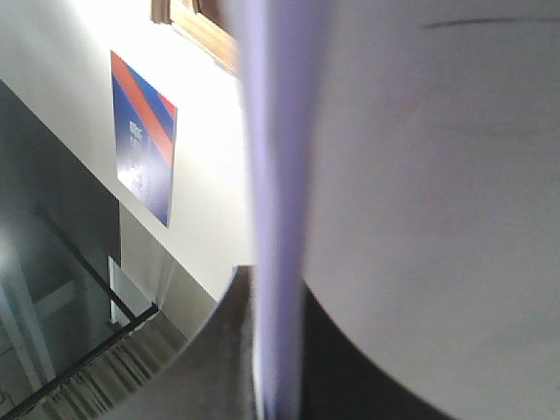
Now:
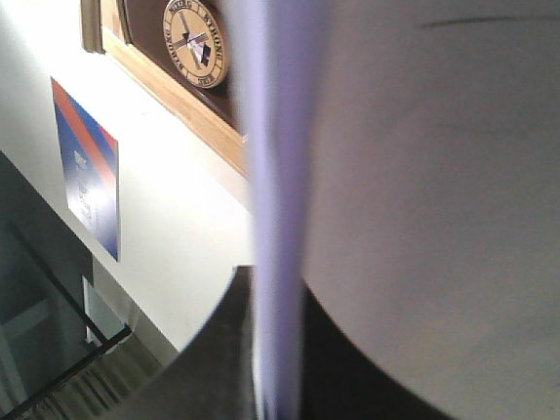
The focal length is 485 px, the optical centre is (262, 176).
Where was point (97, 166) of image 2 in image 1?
[153, 134]
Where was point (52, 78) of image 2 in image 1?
[112, 52]
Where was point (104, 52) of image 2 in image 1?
[171, 22]
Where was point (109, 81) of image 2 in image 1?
[173, 50]
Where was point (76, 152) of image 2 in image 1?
[132, 123]
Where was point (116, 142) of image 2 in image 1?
[176, 109]
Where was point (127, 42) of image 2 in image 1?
[196, 11]
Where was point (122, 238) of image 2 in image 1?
[173, 205]
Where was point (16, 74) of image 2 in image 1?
[72, 50]
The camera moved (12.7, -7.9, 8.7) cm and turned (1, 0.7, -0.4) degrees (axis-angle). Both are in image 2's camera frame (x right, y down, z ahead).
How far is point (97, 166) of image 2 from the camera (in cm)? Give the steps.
Match in image 1: (153, 134)
Lens distortion: small
With the camera's turn undone = (153, 134) rotated by (-1, -0.7, 0.4) degrees = (147, 142)
Disparity in x = 147 - 97 = 50 px
Pixels from centre = 147 - 262 = -115 px
Depth = (focal length · move right - pixels from centre · move ahead) / disparity = (485 · 12.7 - (-115) · 8.7) / 50 = (6159.5 - (-1000.5)) / 50 = 7160 / 50 = 143.2 cm
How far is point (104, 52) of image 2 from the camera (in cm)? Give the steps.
Match in image 1: (171, 22)
Lens distortion: small
With the camera's turn undone = (171, 22) rotated by (-1, -0.7, 0.4) degrees = (166, 30)
Disparity in x = 166 - 104 = 62 px
Pixels from centre = 166 - 262 = -96 px
Depth = (focal length · move right - pixels from centre · move ahead) / disparity = (485 · 12.7 - (-96) · 8.7) / 62 = (6159.5 - (-835.2)) / 62 = 6994.7 / 62 = 112.8 cm
